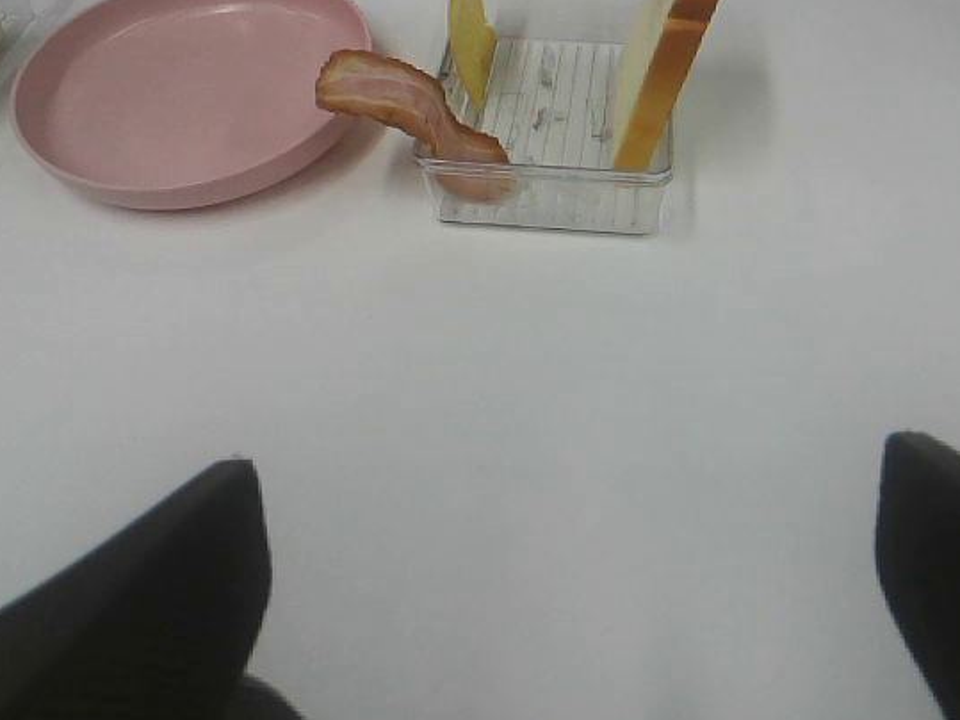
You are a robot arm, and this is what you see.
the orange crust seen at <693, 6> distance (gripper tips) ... 0.332 metres
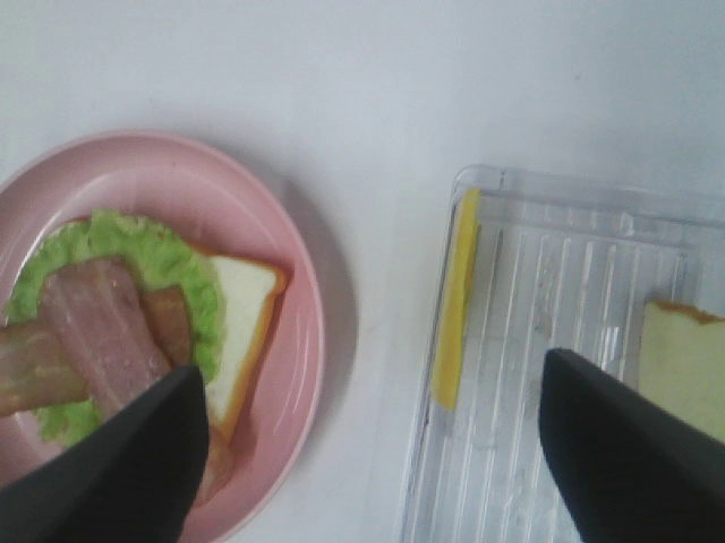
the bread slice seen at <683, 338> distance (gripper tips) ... 0.181 metres
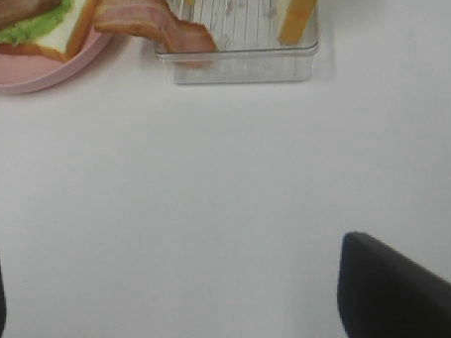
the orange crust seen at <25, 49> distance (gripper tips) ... 0.406 metres
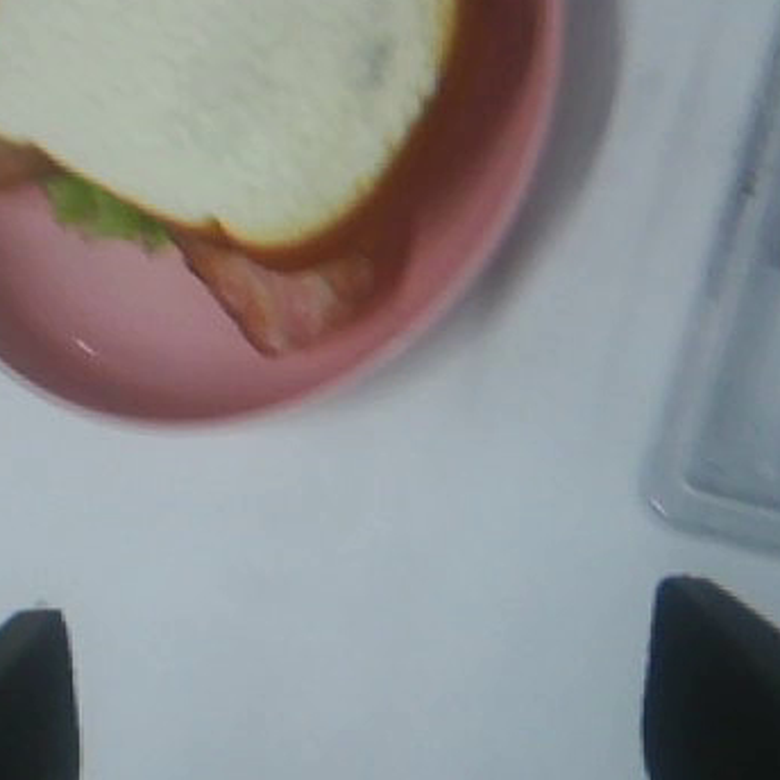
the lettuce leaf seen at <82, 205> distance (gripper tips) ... 0.235 metres
